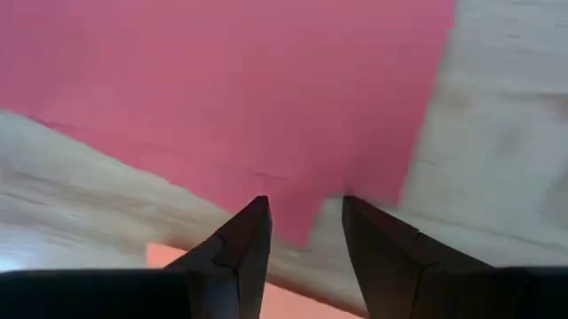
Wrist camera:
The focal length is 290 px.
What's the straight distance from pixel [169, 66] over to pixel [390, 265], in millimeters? about 110 mm
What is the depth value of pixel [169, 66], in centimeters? about 11.9 cm
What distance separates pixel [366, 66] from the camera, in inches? about 3.9 in
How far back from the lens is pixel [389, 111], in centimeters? about 10.2 cm
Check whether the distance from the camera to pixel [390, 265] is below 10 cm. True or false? true
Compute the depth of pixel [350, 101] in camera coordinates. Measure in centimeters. about 10.4 cm
